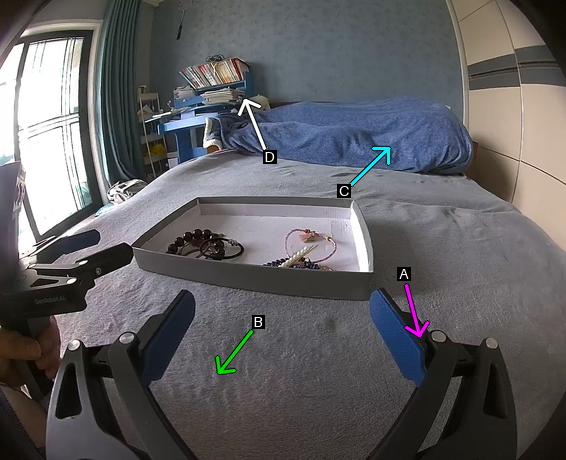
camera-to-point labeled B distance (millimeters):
136
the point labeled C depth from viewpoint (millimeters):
856
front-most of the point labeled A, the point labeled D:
point labeled A
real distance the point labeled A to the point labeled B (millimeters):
140
